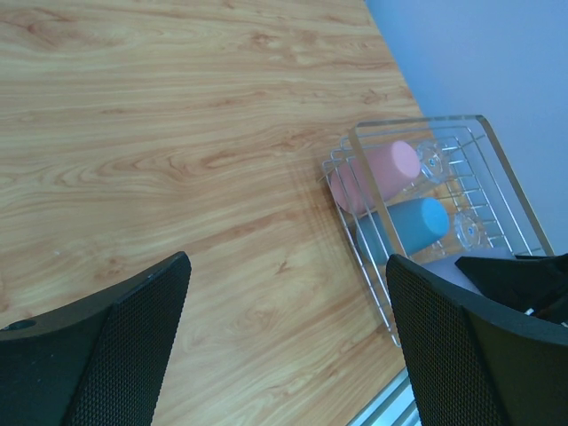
To get closer to the blue cup at 416,224, which way should the gripper slide sideways in the camera's view, left or right?
A. right B. left
A. right

Would you disagree or agree that, from the camera's view, the pink cup at 382,173 is not on the gripper's right?
A. agree B. disagree
B. disagree

